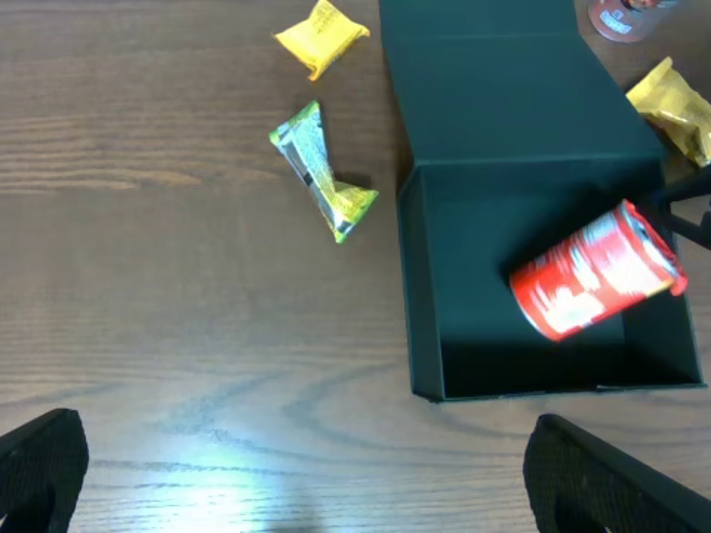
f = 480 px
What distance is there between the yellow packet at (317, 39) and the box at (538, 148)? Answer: Approx. 8.8 inches
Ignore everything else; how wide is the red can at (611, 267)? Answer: Approx. 2.5 inches
